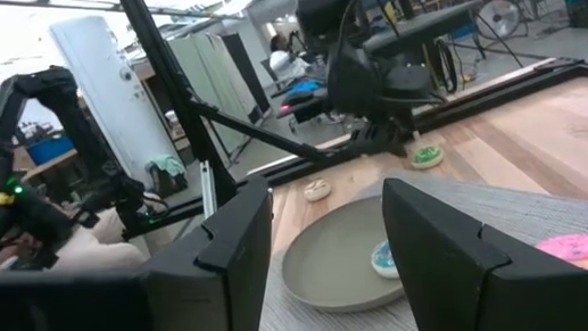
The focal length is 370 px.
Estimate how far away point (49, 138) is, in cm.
333.8
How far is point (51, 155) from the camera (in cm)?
330.9
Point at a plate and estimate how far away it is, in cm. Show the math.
Location: (332, 280)
Edge pixels: (282, 275), (371, 253)
Apparent span = √((371 − 282)² + (275 − 253)²) = 92 px
True span ≈ 10.8 cm
Distance from the camera = focal length × true span / apparent span = 370 × 10.8 / 92 = 43.4 cm
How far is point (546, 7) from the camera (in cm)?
400.2
